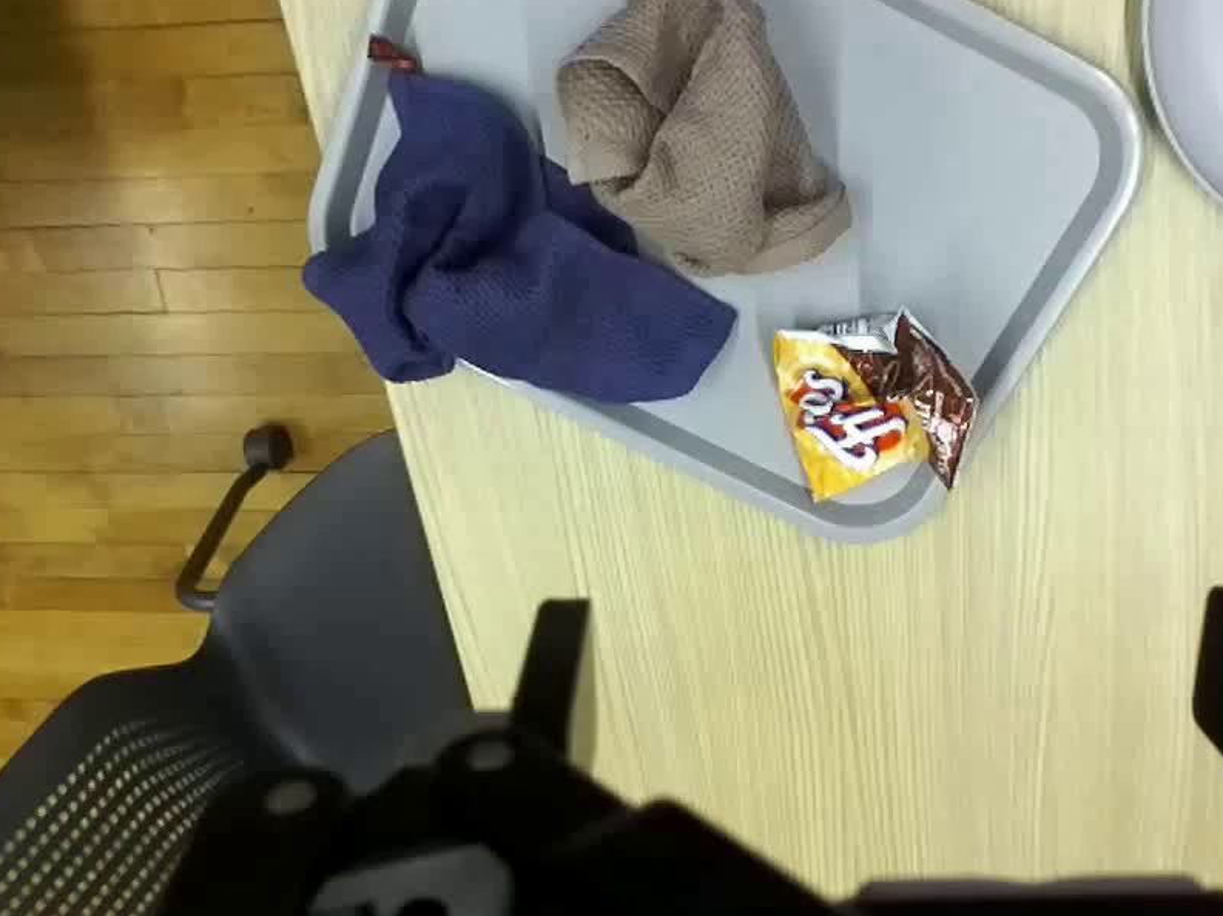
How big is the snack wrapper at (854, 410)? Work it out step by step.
Physical span ≈ 10.8 cm
Edge pixels: (788, 422), (970, 390)
Span in pixels = √((970 − 788)² + (422 − 390)²) = 185 px
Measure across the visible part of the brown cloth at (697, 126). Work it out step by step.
Physical span ≈ 11.5 cm
Edge pixels: (575, 183), (785, 86)
Span in pixels = √((785 − 575)² + (183 − 86)²) = 231 px
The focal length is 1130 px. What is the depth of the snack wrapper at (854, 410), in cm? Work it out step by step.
Distance = focal length × physical span / span in pixels = 1130 × 10.8 / 185 = 66.0 cm
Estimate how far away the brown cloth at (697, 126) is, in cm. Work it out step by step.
Distance = focal length × physical span / span in pixels = 1130 × 11.5 / 231 = 56.3 cm
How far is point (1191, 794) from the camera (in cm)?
78.1
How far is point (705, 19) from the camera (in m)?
0.56
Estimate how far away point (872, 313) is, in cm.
65.9
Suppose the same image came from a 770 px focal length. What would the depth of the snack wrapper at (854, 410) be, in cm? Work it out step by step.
Distance = focal length × physical span / span in pixels = 770 × 10.8 / 185 = 45.0 cm
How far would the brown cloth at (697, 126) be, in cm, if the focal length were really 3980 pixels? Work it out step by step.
Distance = focal length × physical span / span in pixels = 3980 × 11.5 / 231 = 198.1 cm
